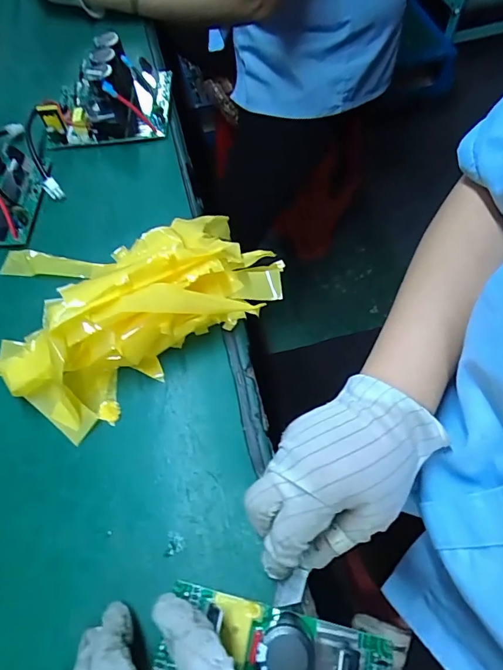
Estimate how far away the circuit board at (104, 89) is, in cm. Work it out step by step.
Edges: (36, 106), (170, 106)
Real size ~ 14.9 cm
Size in pixels = 170 - 36 = 134 px
Focal length ~ 430 px
Depth = focal length * real size / size in pixels = 430 * 14.9 / 134 = 47.8 cm
